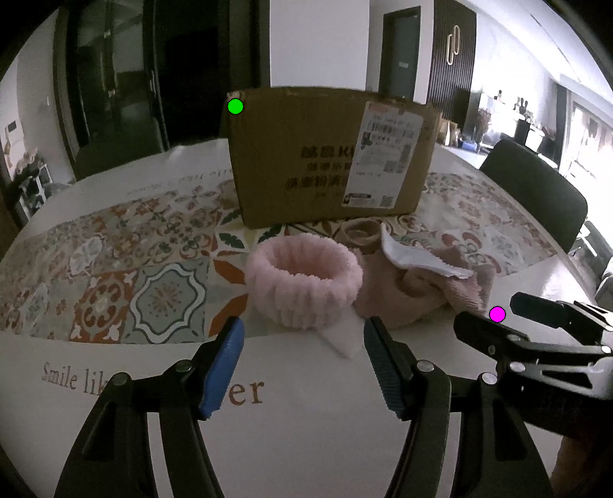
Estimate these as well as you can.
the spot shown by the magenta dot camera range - 187 mm
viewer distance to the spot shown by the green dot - 170 mm
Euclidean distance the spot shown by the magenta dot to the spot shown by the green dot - 334 mm
